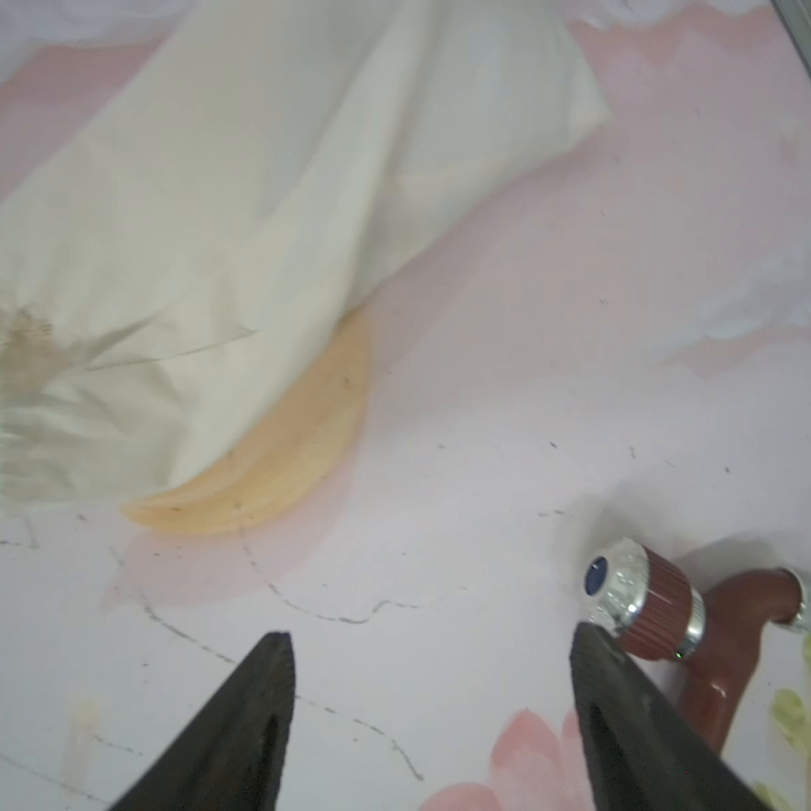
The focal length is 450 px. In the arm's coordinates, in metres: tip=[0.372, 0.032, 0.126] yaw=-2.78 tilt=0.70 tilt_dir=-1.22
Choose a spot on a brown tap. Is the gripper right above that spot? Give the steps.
Brown tap: at (641, 598)
Spot straight below the gripper: (429, 578)
Offset right in the picture: about 0.079 m
Offset up in the picture: about -0.001 m
Picture right, in the arm's axes = (cos(yaw), sin(yaw)) = (cos(-2.78), sin(-2.78)) = (-0.935, -0.354)
Picture up, in the arm's axes = (-sin(yaw), cos(yaw)) = (0.354, -0.935)
Move = offset right * picture right + offset up * picture up = 0.079 * (-0.935, -0.354) + (-0.001) * (0.354, -0.935) = (-0.074, -0.027) m
Target = tip + move = (0.372, 0.032) + (-0.074, -0.027) = (0.298, 0.005) m
Distance to move = sqrt((-0.074)^2 + (-0.027)^2) = 0.079 m
Lined up (within 0.02 m)? 0.079 >= 0.02, so no
